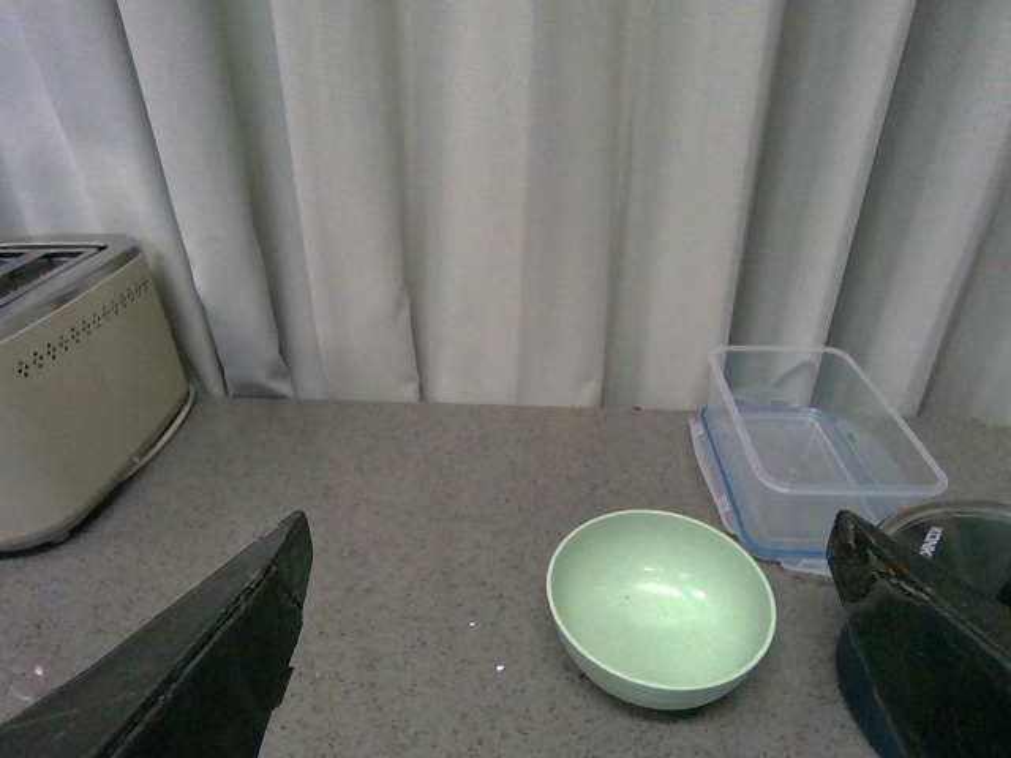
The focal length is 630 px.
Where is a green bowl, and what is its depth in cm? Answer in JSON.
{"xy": [661, 604], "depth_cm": 42.9}
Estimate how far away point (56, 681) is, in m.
0.392
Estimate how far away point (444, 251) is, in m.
0.590
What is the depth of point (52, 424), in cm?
47.9
